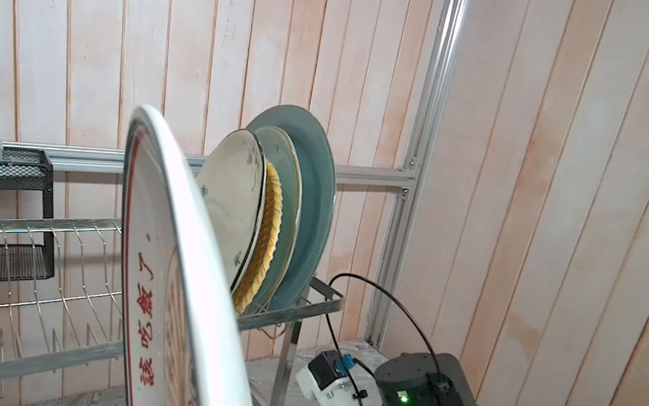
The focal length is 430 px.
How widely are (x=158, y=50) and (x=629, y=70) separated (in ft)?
2.352

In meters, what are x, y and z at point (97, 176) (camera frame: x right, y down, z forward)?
(-0.356, -0.039, 0.623)

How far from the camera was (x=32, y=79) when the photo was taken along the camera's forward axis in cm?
54.3

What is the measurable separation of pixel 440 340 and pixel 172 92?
0.728m

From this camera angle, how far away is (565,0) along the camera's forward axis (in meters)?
0.828

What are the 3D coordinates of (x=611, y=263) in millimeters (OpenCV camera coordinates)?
(435, 94, 761)

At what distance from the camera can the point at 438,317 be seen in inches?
38.73

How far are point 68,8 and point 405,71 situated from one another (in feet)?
2.114

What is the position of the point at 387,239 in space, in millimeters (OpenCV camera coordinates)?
(134, 86, 1051)

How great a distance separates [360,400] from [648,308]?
1.704 ft

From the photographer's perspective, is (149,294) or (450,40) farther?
(450,40)

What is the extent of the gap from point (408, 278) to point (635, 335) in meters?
0.414

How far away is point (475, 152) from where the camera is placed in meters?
0.934

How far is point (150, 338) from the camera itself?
18.3cm

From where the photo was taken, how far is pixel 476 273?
3.033 ft

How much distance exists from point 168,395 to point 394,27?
85.5 cm

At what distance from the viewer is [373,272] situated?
1058 mm

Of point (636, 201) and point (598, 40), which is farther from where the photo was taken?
point (598, 40)

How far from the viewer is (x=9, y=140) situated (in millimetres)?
535

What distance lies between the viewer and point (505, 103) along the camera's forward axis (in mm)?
897

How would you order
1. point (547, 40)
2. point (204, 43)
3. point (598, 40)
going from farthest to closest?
point (547, 40) → point (598, 40) → point (204, 43)

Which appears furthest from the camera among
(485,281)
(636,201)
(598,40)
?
(485,281)

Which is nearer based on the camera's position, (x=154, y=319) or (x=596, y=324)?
(x=154, y=319)
